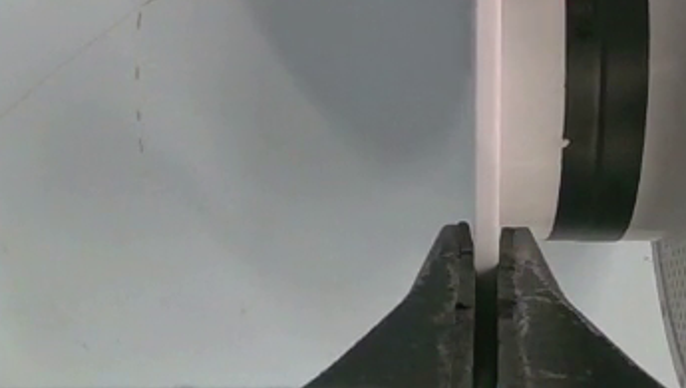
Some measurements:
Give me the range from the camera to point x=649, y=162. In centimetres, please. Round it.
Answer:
About 17 centimetres.
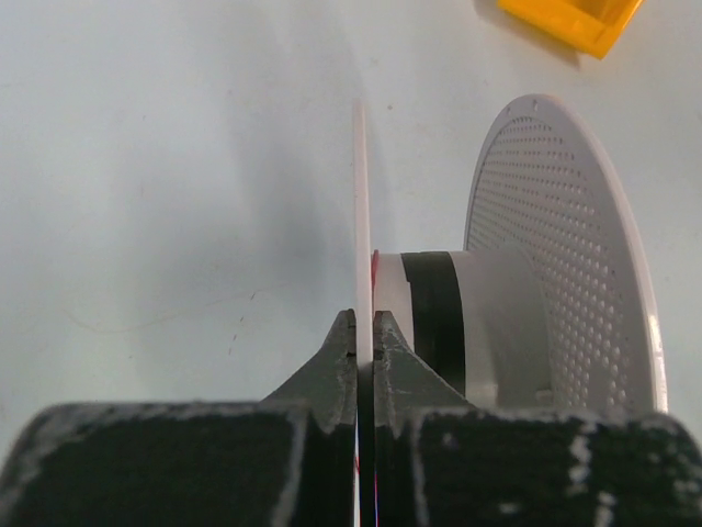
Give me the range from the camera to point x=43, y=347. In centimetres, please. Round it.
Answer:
About 35 centimetres.
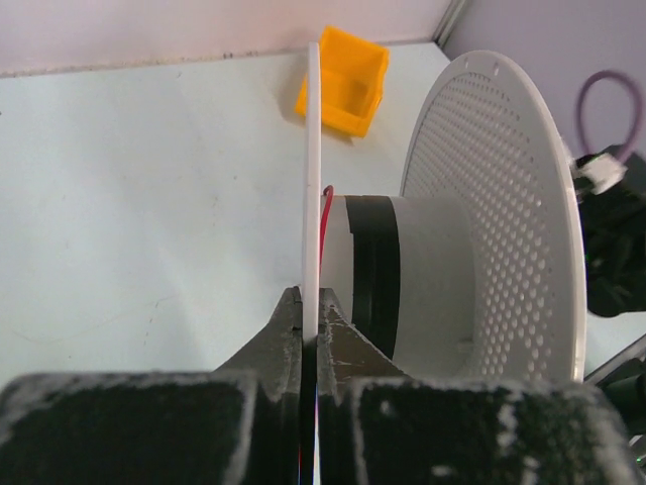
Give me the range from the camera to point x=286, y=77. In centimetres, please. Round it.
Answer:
About 76 centimetres.
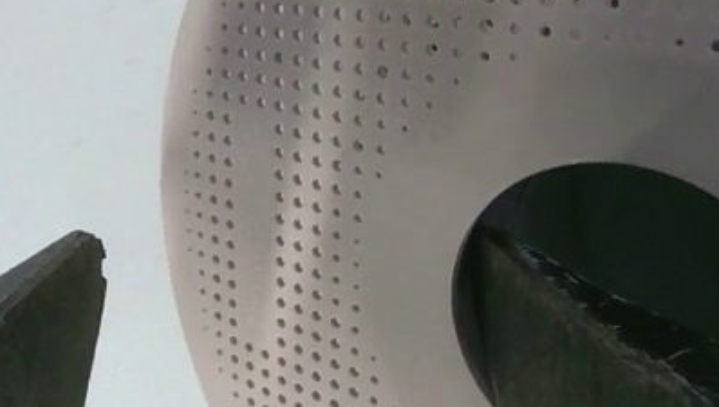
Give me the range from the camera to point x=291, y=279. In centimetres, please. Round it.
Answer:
About 16 centimetres.
